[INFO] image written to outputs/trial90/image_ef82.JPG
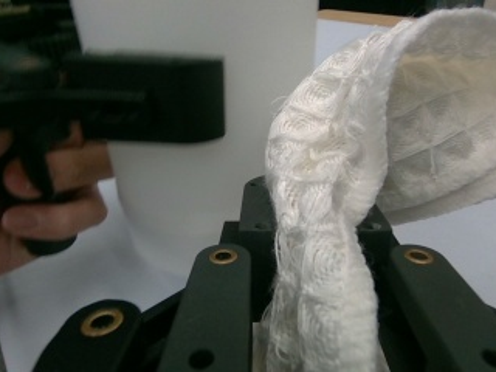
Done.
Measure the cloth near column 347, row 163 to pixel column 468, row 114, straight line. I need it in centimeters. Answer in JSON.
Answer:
{"value_cm": 6.1}
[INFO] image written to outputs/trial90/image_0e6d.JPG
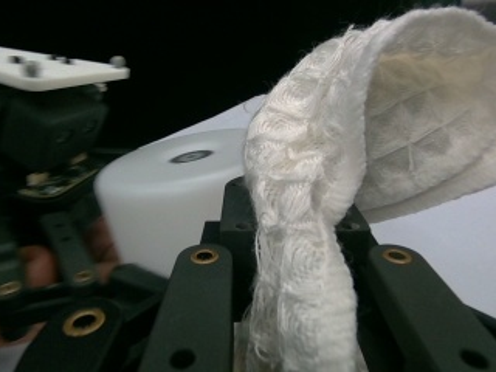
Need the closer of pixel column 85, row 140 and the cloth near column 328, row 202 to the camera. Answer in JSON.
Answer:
{"value": "cloth near column 328, row 202"}
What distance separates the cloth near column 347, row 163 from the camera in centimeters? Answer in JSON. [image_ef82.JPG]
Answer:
{"value_cm": 7.9}
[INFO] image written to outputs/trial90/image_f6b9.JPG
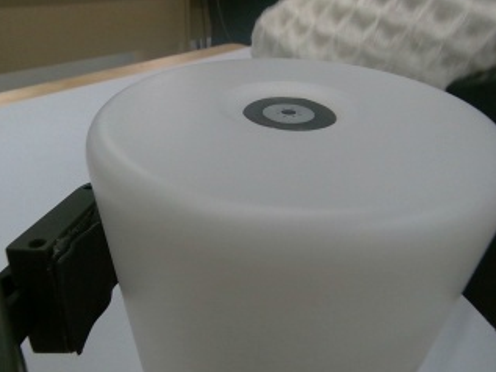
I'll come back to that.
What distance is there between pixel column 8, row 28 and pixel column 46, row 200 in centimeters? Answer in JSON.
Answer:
{"value_cm": 142.9}
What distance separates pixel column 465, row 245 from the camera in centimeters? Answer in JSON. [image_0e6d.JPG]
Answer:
{"value_cm": 27.9}
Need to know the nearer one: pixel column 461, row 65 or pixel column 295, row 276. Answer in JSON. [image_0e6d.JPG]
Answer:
{"value": "pixel column 295, row 276"}
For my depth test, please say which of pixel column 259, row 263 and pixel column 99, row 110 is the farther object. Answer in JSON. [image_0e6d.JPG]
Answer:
{"value": "pixel column 99, row 110"}
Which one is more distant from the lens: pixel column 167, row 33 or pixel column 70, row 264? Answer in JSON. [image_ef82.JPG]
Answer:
{"value": "pixel column 70, row 264"}
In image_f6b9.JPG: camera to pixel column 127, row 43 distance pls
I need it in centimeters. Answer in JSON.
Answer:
{"value_cm": 159.2}
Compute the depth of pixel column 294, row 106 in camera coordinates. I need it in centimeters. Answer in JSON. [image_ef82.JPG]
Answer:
{"value_cm": 8.8}
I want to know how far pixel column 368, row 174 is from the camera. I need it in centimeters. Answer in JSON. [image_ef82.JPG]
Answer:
{"value_cm": 7.9}
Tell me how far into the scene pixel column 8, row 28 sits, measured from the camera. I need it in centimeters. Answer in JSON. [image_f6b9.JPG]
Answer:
{"value_cm": 126.2}
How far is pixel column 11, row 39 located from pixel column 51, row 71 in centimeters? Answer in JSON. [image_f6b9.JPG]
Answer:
{"value_cm": 17.7}
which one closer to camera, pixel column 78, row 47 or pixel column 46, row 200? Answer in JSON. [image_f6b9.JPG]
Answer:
{"value": "pixel column 46, row 200"}
